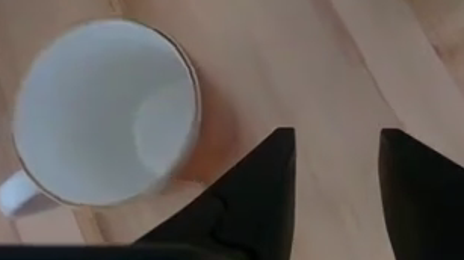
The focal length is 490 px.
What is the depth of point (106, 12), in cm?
37.1
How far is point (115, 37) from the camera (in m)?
0.239
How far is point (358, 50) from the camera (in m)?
0.343
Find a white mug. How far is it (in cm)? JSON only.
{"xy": [105, 115], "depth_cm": 23.5}
